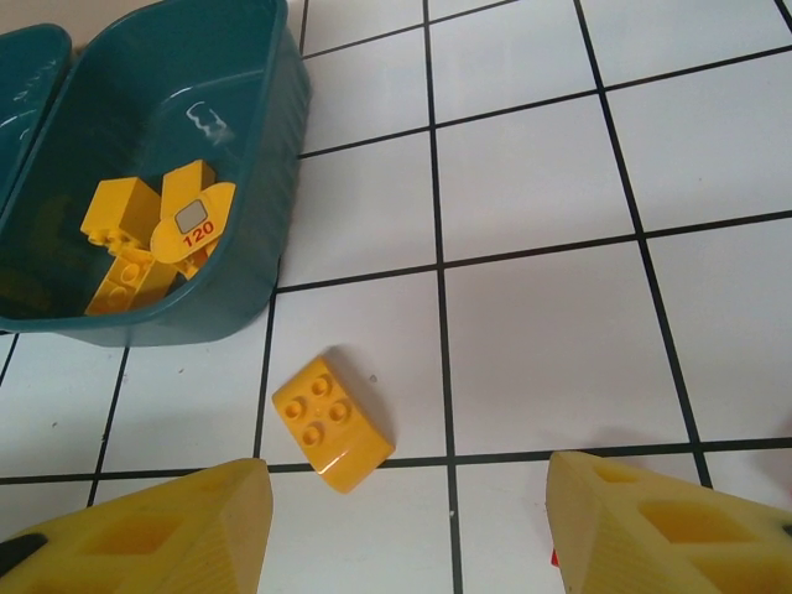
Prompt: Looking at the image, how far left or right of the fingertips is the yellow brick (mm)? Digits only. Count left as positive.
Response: 31

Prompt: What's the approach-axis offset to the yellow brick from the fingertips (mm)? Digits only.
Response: 105

